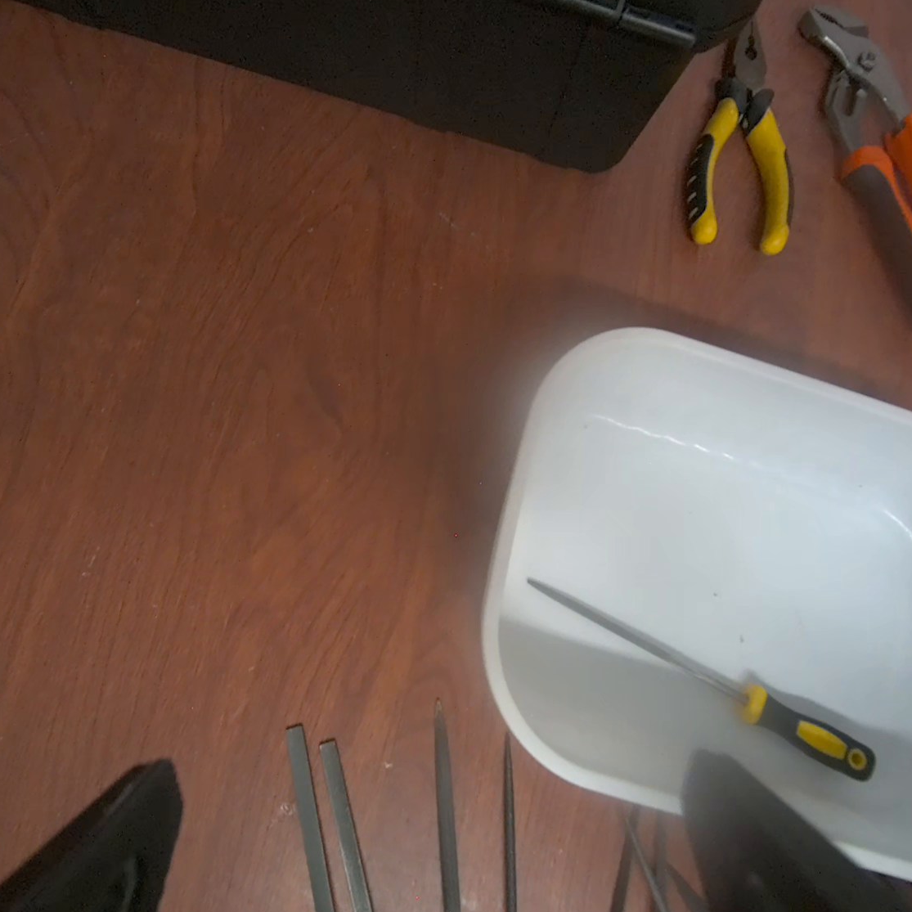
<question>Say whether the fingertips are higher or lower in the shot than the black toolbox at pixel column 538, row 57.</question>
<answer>lower</answer>
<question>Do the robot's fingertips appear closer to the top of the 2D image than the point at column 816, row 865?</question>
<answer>yes</answer>
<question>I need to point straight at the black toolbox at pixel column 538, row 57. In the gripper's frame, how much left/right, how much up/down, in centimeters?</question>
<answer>4.5 cm to the right / 12.8 cm up</answer>
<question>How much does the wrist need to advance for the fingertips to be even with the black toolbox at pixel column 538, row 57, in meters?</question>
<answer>0.225 m</answer>
